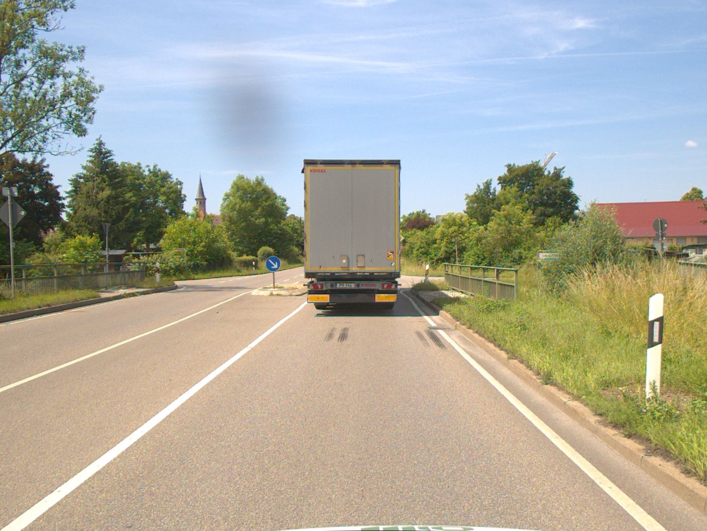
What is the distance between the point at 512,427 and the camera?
656 cm

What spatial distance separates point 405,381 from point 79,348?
6.24 metres

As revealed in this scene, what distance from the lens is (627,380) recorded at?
781 centimetres

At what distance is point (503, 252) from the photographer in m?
55.8

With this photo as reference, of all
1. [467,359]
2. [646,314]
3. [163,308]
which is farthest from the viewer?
[163,308]

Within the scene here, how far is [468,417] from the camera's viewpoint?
23.2 feet

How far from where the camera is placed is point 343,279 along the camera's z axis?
21.9 m

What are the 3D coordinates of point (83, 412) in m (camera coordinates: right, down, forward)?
(-2.73, 1.41, 7.32)

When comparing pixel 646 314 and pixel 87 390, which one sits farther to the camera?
pixel 646 314

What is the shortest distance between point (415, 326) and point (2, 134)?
2593 cm

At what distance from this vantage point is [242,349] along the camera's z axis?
12172 mm

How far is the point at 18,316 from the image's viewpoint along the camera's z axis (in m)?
17.7

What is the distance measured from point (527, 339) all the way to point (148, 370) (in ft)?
19.0

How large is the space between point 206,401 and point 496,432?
3.21m

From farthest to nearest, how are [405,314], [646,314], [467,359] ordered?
1. [405,314]
2. [646,314]
3. [467,359]

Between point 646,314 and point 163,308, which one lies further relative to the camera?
point 163,308

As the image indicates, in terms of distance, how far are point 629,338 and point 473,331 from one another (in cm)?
382

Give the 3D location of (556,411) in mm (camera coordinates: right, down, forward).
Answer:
(2084, 1426, 7248)

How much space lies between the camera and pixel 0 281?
66.8 ft

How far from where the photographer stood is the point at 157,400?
7.80 metres

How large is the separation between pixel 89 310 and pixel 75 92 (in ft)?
64.8

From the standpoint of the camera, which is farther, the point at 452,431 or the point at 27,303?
the point at 27,303

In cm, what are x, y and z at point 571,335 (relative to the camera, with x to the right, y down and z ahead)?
(345, 106, 1120)
